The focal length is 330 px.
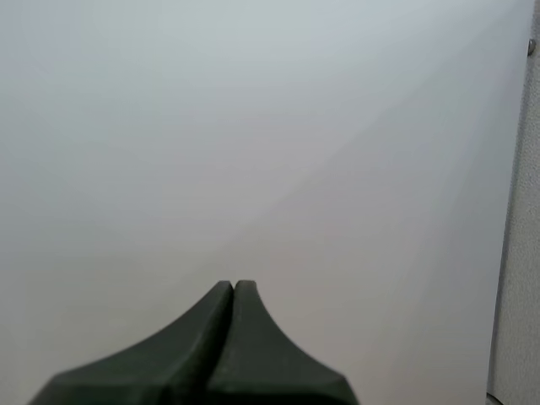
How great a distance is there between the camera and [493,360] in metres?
0.514

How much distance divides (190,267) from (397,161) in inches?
11.88

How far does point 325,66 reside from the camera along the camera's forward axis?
385 mm

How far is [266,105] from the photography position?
387mm

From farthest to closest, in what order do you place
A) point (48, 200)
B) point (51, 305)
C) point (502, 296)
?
point (502, 296), point (51, 305), point (48, 200)

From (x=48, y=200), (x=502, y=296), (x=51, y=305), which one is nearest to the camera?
(x=48, y=200)

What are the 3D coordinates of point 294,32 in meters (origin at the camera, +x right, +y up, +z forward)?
(0.025, 0.199, 0.373)

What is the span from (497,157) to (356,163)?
201mm

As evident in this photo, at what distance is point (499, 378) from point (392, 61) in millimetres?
505

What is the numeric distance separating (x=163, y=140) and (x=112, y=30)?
12.6 centimetres

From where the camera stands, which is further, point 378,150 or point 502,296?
point 502,296

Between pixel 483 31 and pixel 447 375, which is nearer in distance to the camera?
pixel 483 31

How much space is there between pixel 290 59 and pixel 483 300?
44.7cm

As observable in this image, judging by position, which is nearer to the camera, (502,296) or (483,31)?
(483,31)

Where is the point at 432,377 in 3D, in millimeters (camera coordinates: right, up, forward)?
(250, -269, 506)

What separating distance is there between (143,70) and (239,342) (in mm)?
368

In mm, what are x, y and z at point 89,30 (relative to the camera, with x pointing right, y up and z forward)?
(-197, 188, 347)

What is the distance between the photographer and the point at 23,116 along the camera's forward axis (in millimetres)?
355

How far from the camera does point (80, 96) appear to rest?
358mm

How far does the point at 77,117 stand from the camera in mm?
363

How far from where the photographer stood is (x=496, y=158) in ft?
1.448

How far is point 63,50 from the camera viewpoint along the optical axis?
1.135 feet

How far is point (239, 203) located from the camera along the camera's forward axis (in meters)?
0.409
